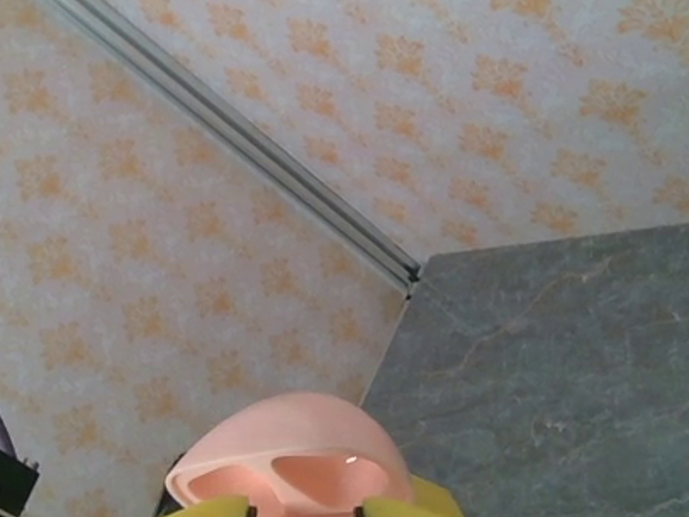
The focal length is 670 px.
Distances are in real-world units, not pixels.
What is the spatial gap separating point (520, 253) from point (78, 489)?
56.9 cm

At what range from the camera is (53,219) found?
722mm

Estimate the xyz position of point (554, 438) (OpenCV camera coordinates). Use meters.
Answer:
(0.188, 0.162, 0.600)

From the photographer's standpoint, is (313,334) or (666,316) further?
(313,334)

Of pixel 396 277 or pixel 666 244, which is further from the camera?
pixel 396 277

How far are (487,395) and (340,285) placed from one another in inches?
11.98

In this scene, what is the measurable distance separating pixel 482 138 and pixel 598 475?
1.077 feet

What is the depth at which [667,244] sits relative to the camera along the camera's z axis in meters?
0.636

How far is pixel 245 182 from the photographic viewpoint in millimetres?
860

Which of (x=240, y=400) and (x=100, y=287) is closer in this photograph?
(x=100, y=287)

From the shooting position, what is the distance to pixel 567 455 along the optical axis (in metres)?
0.579

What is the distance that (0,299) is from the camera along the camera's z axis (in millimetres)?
684

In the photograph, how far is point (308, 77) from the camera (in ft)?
2.322

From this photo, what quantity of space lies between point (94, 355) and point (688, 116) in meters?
0.627

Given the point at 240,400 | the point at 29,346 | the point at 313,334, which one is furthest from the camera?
the point at 313,334

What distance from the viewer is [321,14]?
0.617m

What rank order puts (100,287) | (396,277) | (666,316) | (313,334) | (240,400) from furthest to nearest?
1. (396,277)
2. (313,334)
3. (240,400)
4. (100,287)
5. (666,316)

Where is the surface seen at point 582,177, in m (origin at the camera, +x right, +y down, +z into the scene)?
(0.228, -0.078, 0.650)

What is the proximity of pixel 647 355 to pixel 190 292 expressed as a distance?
0.505m

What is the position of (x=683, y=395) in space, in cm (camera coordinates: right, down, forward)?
(26.8, 10.9, 53.5)

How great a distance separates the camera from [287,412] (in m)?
0.110

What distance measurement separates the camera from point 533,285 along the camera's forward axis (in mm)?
738

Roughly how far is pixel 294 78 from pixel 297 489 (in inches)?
25.77
